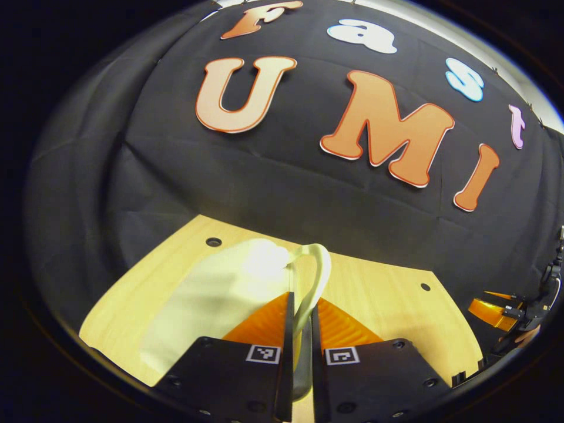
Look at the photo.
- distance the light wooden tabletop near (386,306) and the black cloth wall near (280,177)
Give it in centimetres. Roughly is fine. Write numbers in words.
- sixty-two centimetres
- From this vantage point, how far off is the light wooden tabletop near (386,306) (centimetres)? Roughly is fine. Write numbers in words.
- forty-eight centimetres
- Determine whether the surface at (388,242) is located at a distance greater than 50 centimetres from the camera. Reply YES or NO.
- YES
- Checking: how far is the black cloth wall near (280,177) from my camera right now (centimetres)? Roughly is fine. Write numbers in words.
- sixty centimetres
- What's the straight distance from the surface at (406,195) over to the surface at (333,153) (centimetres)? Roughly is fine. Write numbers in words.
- thirty centimetres
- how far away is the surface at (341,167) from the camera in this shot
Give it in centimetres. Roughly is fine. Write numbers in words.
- fifty-four centimetres
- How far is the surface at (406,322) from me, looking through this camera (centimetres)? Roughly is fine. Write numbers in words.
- forty-one centimetres
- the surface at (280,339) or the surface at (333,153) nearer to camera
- the surface at (280,339)
